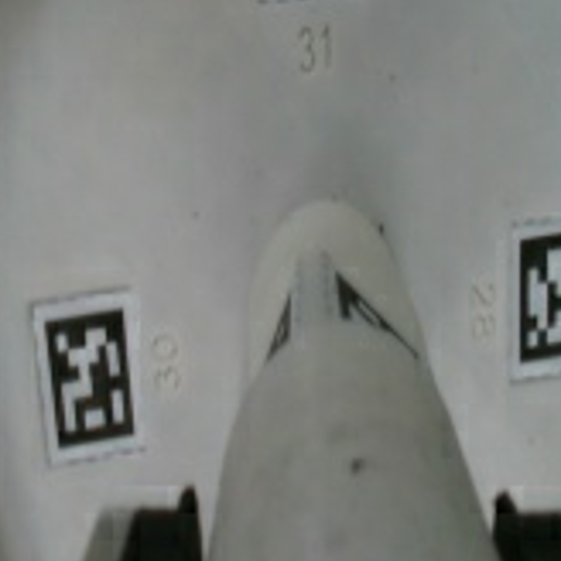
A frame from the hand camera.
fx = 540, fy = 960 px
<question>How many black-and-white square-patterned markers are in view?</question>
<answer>There are two markers in view.</answer>
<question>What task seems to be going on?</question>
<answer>Possibly reaching for or handling a long pale object</answer>
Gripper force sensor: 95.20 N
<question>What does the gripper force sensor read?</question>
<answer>95.20 N</answer>
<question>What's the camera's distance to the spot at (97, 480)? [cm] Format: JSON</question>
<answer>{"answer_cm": 15.1}</answer>
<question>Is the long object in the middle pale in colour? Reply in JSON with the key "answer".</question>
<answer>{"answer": "yes"}</answer>
